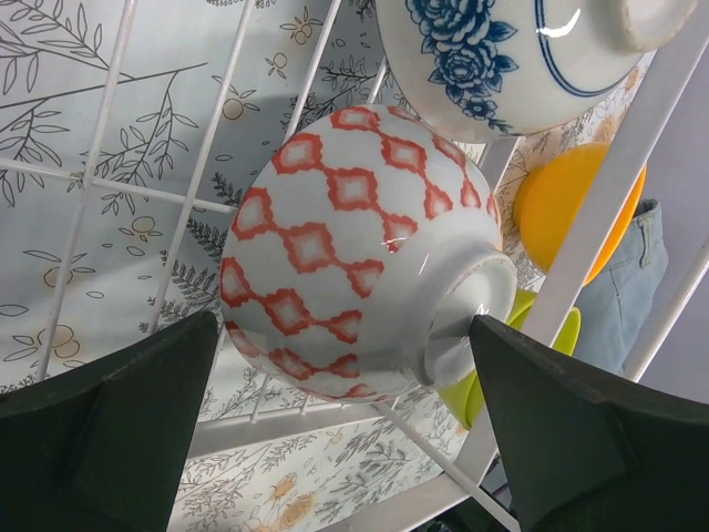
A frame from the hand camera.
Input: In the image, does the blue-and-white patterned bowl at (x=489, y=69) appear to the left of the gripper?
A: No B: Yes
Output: A
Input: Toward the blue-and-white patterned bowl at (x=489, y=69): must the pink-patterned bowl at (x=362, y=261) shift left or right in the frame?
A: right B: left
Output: A
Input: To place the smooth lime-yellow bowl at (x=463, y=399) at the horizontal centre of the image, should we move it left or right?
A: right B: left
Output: B
